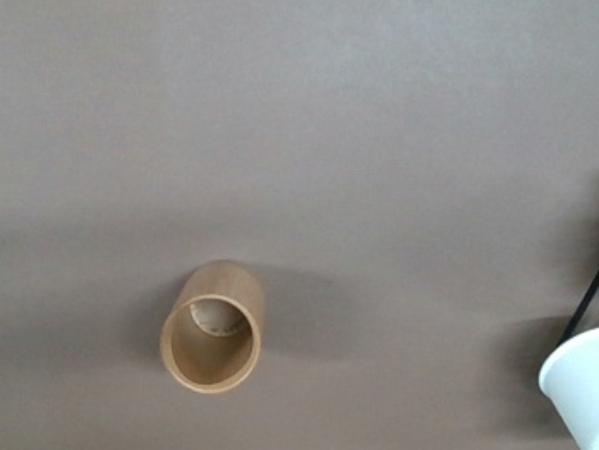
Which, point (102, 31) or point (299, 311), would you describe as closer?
point (102, 31)

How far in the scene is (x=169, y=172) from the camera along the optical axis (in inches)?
24.15

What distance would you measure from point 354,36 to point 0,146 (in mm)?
338

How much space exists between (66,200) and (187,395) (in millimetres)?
226

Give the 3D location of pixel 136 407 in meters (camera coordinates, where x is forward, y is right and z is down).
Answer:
(0.656, -0.165, 0.185)

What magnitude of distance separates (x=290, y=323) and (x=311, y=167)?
152 millimetres

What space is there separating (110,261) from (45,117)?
0.146m

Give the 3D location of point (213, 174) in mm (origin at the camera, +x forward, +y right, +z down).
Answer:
(614, -80, -46)

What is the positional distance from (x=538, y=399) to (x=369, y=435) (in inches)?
6.72

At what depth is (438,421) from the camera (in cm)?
66.4

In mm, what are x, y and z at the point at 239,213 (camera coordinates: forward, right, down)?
(622, -57, -10)

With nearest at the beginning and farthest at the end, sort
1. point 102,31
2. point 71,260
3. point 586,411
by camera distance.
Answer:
1. point 586,411
2. point 102,31
3. point 71,260

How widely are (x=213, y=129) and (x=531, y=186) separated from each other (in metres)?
0.296

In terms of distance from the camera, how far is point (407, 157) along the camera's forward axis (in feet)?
2.017

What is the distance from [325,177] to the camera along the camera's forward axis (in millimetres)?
617

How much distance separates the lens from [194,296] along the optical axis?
515mm

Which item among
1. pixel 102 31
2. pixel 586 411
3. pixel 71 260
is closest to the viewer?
pixel 586 411

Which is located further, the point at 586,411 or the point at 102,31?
the point at 102,31

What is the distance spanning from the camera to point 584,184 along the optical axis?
0.622 m

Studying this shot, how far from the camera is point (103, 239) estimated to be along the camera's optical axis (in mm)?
624

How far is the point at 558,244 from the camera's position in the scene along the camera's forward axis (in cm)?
63.2

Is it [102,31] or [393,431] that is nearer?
[102,31]

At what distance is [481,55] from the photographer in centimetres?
59.9
